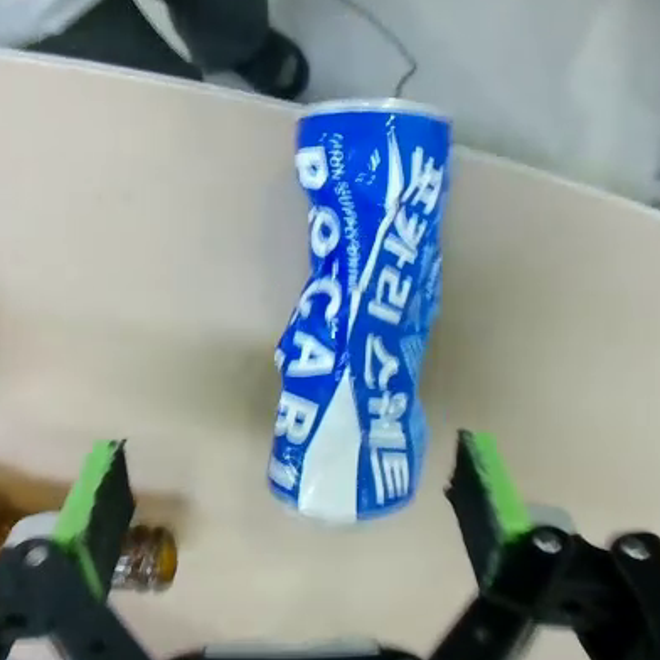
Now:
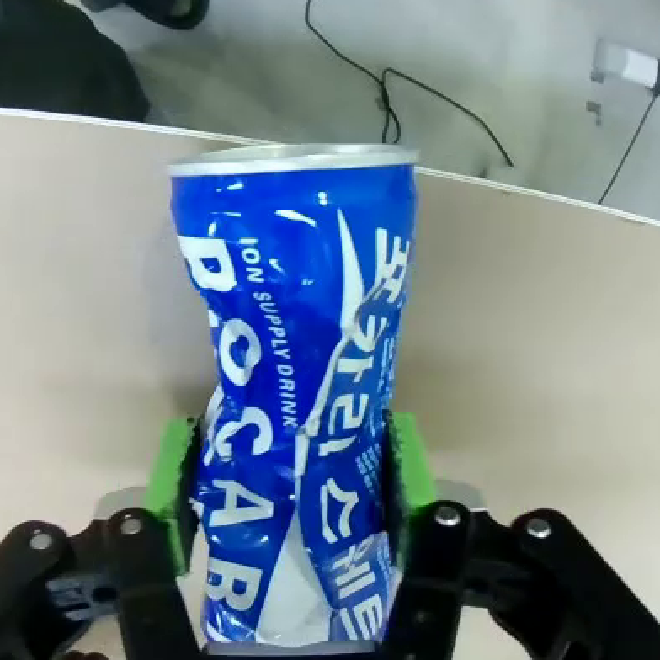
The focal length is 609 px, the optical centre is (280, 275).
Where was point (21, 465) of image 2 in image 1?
[139, 354]
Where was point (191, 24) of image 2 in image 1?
[292, 94]
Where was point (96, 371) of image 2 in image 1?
[217, 279]
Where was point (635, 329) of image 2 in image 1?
[627, 294]
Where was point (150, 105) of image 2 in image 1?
hidden
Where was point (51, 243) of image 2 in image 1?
[200, 180]
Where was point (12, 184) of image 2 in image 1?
[178, 136]
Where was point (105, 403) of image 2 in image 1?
[219, 305]
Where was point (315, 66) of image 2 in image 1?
hidden
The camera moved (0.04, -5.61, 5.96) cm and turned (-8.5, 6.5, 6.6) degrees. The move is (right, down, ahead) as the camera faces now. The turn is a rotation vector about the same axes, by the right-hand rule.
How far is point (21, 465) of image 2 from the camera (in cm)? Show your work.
Match in image 1: (139, 354)
Lens distortion: too large to triangulate
Depth ≈ 17.6 cm
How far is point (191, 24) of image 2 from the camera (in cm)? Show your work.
Match in image 1: (292, 94)
Lens distortion: too large to triangulate
Depth ≈ 96.6 cm
